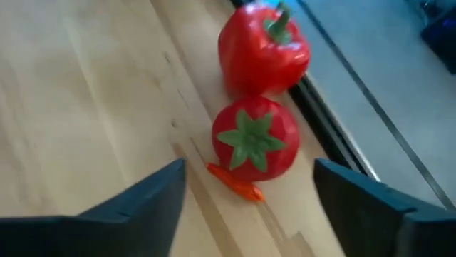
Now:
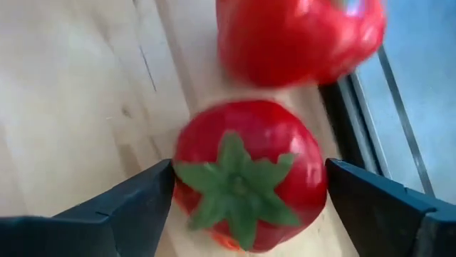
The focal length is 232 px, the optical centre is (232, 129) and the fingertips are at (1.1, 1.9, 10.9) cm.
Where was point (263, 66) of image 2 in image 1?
[249, 79]
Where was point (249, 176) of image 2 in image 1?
[255, 131]
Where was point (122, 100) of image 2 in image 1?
[170, 117]
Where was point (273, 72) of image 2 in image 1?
[255, 82]
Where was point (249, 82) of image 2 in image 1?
[243, 91]
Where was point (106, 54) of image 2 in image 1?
[158, 93]
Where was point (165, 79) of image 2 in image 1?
[193, 102]
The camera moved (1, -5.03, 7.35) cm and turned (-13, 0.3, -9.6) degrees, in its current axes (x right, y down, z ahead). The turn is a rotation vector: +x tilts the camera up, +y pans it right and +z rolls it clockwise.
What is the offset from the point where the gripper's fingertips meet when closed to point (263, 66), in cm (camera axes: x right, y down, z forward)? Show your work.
In image 1: (249, 79)
Lens distortion: small
With the camera's turn undone = (249, 79) rotated by (13, -0.3, 9.6) degrees = (262, 24)
Shift in y = 24 - 66 = -42 px
Pixels from centre = 24 - 129 = -105 px
Depth = (focal length · move down - pixels from centre · move ahead) / shift = (232 · (-5.03) - (-105) · 7.35) / (-42) = (-1166.96 - (-771.75)) / (-42) = -395.21 / (-42) = 9.4 cm
Right of the camera = (x - centre x) · depth / focal length = (263 - 232) · 9.4 / 232 = 1.3 cm
Down from the camera = (y - centre y) · depth / focal length = (66 - 129) · 9.4 / 232 = -2.6 cm
From the fingertips = (right, down, depth) - fingertips = (1.3, -2.6, 9.4) - (1.1, 1.9, 10.9) = (0.2, -4.5, -1.5) cm
Between the fingers? no
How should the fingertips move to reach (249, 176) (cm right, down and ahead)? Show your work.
In image 1: (255, 131)
Lens distortion: small
With the camera's turn undone = (255, 131) rotated by (13, -0.3, 9.6) degrees = (258, 82)
Shift in y = 82 - 176 = -94 px
Pixels from centre = 82 - 129 = -47 px
Depth = (focal length · move down - pixels from centre · move ahead) / shift = (232 · (-5.03) - (-47) · 7.35) / (-94) = (-1166.96 - (-345.45)) / (-94) = -821.51 / (-94) = 8.7 cm
Right of the camera = (x - centre x) · depth / focal length = (249 - 232) · 8.7 / 232 = 0.6 cm
Down from the camera = (y - centre y) · depth / focal length = (176 - 129) · 8.7 / 232 = 1.8 cm
From the fingertips = (right, down, depth) - fingertips = (0.6, 1.8, 8.7) - (1.1, 1.9, 10.9) = (-0.5, -0.1, -2.2) cm
Between the fingers? yes
